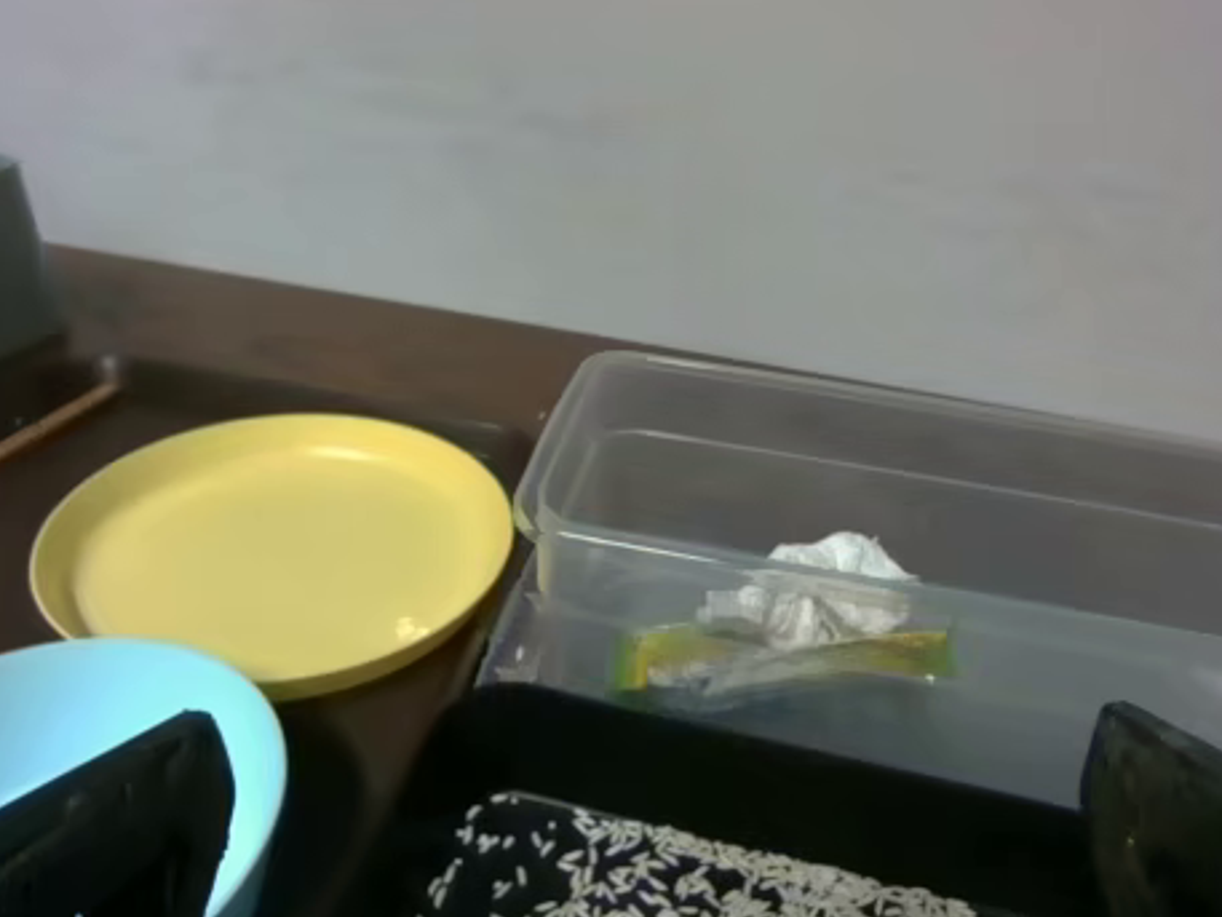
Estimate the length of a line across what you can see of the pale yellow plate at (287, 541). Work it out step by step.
Actual size ≈ 18.0 cm
Edge pixels: (80, 485), (477, 603)
Size in pixels = √((477 − 80)² + (603 − 485)²) = 414 px
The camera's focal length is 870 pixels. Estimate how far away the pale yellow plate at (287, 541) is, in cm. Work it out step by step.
Depth = focal length × actual size / size in pixels = 870 × 18.0 / 414 = 37.8 cm
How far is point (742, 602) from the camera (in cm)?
29.0
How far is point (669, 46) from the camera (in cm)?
52.5
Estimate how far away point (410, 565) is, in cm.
37.3
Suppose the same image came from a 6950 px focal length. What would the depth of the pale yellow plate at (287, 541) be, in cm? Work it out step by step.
Depth = focal length × actual size / size in pixels = 6950 × 18.0 / 414 = 302.2 cm
